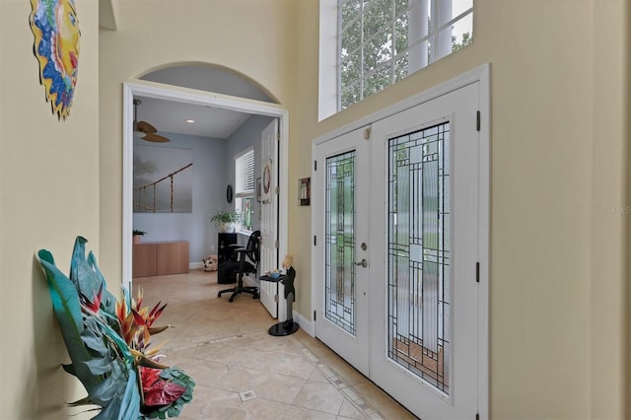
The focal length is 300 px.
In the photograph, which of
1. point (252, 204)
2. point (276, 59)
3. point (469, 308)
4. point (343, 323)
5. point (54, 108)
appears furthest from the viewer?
point (252, 204)

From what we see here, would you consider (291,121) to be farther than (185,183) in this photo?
No

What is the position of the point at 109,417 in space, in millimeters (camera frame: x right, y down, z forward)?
(-516, 521, 763)

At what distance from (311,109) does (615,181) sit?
8.51ft

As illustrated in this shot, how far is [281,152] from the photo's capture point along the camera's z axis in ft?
11.7

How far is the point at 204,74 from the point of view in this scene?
3.90 m

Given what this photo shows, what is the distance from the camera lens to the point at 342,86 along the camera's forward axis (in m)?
3.10

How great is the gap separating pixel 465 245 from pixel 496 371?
2.03ft

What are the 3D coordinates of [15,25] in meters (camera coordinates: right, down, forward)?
(-0.65, -0.40, 0.66)

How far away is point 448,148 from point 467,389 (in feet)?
4.33

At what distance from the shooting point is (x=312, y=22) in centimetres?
320

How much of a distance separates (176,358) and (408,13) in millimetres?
3414

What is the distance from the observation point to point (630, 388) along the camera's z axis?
1060 millimetres

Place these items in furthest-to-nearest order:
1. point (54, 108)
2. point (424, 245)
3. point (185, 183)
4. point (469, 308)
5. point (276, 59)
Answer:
point (185, 183), point (276, 59), point (424, 245), point (469, 308), point (54, 108)

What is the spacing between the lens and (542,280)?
1313 millimetres

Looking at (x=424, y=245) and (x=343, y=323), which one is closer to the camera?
(x=424, y=245)

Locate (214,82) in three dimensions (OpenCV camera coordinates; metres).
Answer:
(-1.38, -1.74, 4.14)

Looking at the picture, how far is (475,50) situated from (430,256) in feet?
3.83

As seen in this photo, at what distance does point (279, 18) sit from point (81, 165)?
304 cm

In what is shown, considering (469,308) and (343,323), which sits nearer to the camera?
(469,308)

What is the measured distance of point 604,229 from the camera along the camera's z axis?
3.66ft

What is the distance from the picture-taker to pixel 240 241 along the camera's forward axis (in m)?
5.95

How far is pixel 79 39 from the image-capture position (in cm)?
113
